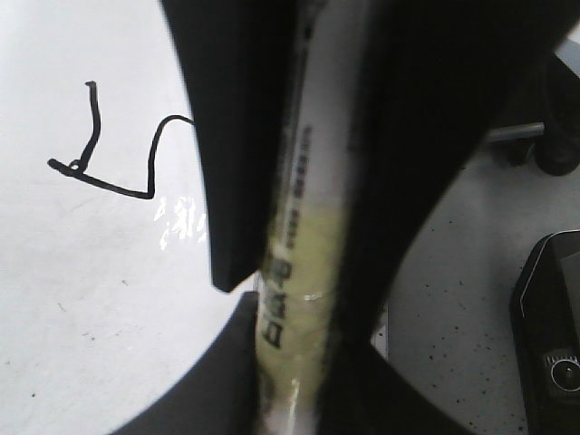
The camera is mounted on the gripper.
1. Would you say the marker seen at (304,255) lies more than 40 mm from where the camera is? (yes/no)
yes
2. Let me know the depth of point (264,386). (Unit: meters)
0.082 m
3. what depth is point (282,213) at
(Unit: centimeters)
6.9 cm
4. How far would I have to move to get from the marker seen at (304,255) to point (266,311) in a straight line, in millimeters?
14 mm
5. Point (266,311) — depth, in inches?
3.0 in
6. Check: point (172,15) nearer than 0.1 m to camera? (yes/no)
yes
